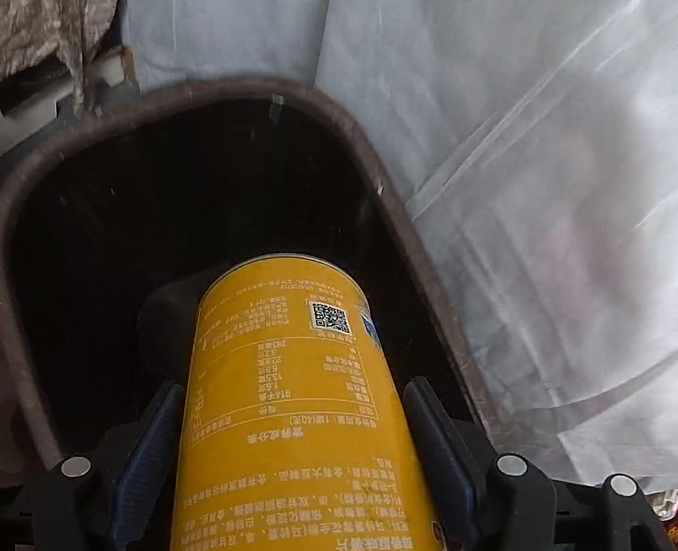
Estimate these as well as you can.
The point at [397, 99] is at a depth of 8.2 inches.
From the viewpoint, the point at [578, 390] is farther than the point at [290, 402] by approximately 4.0 inches.
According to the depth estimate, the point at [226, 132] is 8.8 inches from the camera.
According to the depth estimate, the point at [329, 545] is 2.4 inches from the camera.
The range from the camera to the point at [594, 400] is 7.1 inches.
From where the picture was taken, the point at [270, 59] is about 11.3 inches away.
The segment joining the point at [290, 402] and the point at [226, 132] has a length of 7.2 inches.
